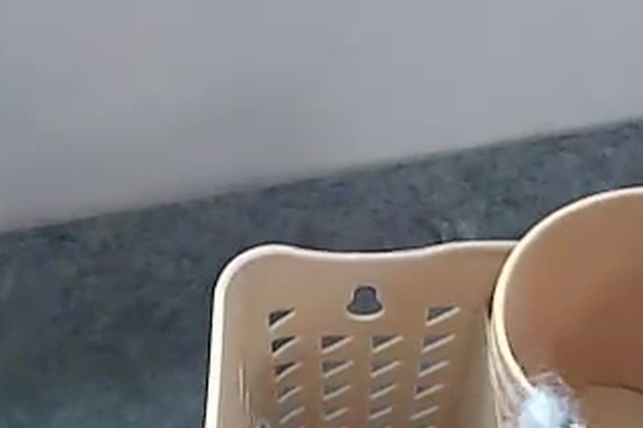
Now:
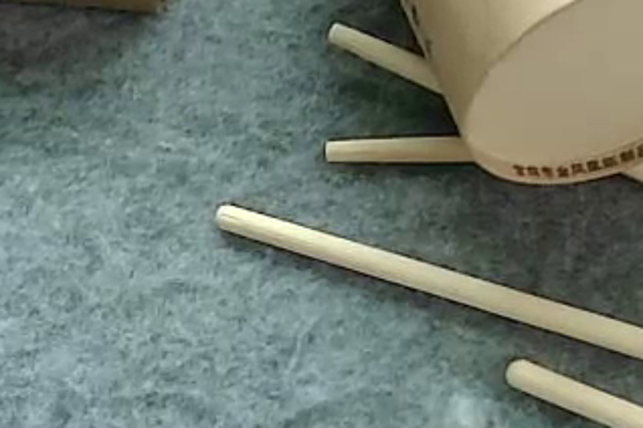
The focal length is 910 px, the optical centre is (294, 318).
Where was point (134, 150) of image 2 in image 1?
out of view
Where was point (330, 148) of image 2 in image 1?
out of view
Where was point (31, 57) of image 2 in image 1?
out of view
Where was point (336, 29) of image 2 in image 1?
out of view
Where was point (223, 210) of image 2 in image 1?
out of view
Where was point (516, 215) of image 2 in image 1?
out of view
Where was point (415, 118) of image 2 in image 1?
out of view
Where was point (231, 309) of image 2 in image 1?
out of view
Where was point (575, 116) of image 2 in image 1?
out of view
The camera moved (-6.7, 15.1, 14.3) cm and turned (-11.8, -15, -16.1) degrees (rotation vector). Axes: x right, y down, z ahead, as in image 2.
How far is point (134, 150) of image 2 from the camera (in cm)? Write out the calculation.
Match in image 1: out of view, so can't triangulate
Depth ≈ 21.3 cm
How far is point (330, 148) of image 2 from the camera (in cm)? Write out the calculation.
Match in image 1: out of view, so can't triangulate
Depth ≈ 20.0 cm
